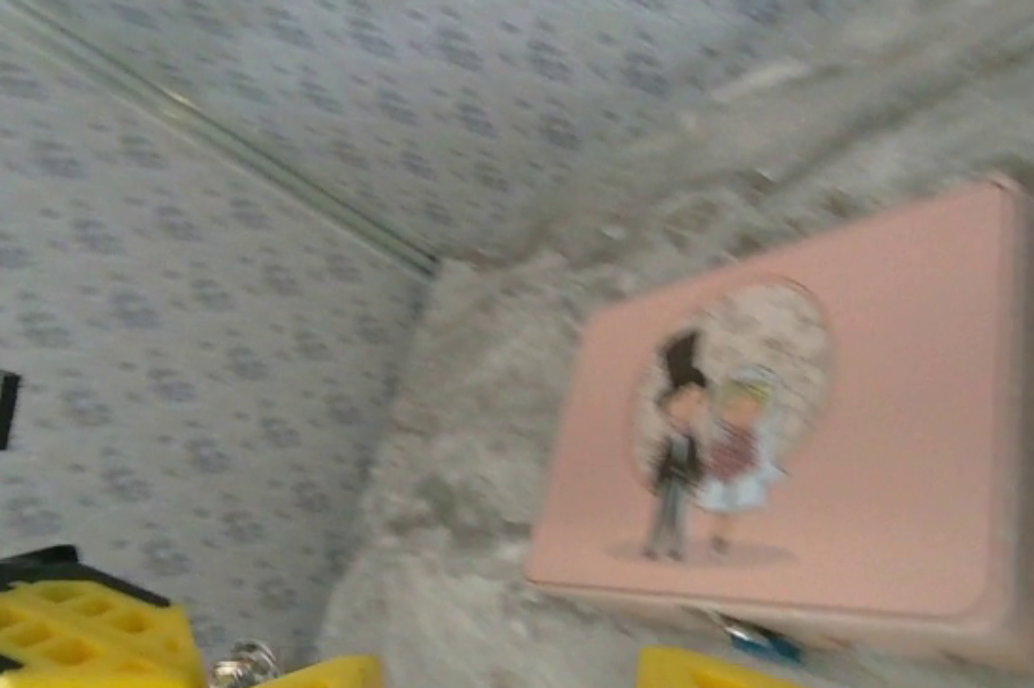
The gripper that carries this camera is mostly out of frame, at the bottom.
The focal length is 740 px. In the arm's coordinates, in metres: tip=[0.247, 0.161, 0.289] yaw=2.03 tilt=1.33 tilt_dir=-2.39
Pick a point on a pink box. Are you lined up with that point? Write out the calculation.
Pink box: pixel (878, 522)
Going straight down, the gripper lands: below the picture
Offset right in the picture ~ -0.012 m
Offset up in the picture ~ 0.111 m
Picture right, in the arm's axes = (cos(yaw), sin(yaw)) = (cos(2.03), sin(2.03)) = (-0.443, 0.896)
Picture up, in the arm's axes = (-sin(yaw), cos(yaw)) = (-0.896, -0.443)
Move = offset right * picture right + offset up * picture up = -0.012 * (-0.443, 0.896) + 0.111 * (-0.896, -0.443) = (-0.094, -0.060) m
Goal = tip + move = (0.247, 0.161) + (-0.094, -0.060) = (0.153, 0.101) m
Length of the move = sqrt((-0.094)**2 + (-0.060)**2) = 0.112 m
Lined up (within 0.02 m)? 0.112 >= 0.02, so no
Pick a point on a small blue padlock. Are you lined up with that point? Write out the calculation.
Small blue padlock: pixel (755, 637)
Going straight down, the gripper lands: below the picture
Offset right in the picture ~ -0.096 m
Offset up in the picture ~ 0.111 m
Picture right, in the arm's axes = (cos(yaw), sin(yaw)) = (cos(2.03), sin(2.03)) = (-0.443, 0.896)
Picture up, in the arm's axes = (-sin(yaw), cos(yaw)) = (-0.896, -0.443)
Move = offset right * picture right + offset up * picture up = -0.096 * (-0.443, 0.896) + 0.111 * (-0.896, -0.443) = (-0.057, -0.135) m
Goal = tip + move = (0.247, 0.161) + (-0.057, -0.135) = (0.190, 0.026) m
Length of the move = sqrt((-0.057)**2 + (-0.135)**2) = 0.147 m
Lined up (within 0.02 m)? 0.147 >= 0.02, so no
